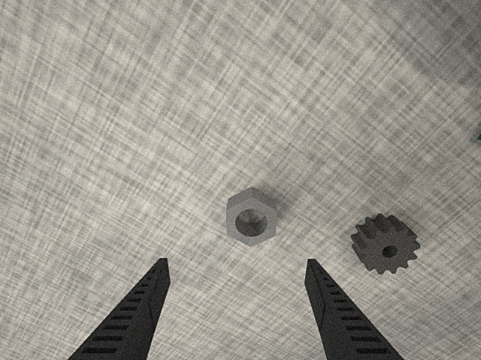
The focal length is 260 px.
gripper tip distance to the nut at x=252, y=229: 67 millimeters
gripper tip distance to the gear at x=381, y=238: 122 millimeters
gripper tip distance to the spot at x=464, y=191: 193 millimeters
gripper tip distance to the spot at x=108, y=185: 135 millimeters
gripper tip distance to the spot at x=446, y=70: 189 millimeters
